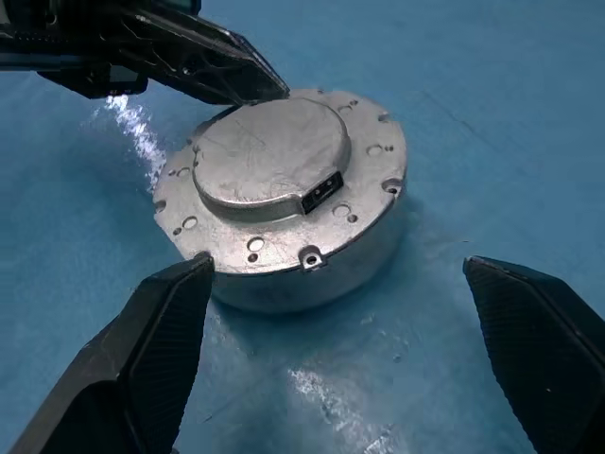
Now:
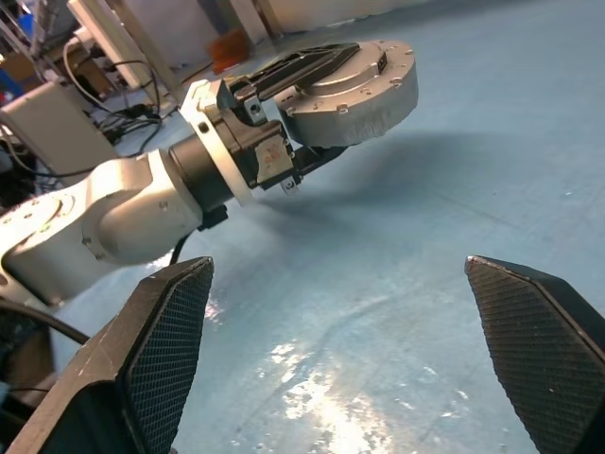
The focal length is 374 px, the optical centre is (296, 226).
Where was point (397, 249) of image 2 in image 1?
hidden
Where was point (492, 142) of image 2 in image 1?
[488, 62]
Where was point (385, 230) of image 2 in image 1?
hidden
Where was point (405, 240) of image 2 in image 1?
hidden
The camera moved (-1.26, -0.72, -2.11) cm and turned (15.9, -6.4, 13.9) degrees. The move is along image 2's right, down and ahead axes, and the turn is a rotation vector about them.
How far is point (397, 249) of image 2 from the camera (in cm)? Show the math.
In image 1: hidden, so can't triangulate
Depth ≈ 22.2 cm
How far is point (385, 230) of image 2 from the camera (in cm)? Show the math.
In image 1: hidden, so can't triangulate
Depth ≈ 23.9 cm
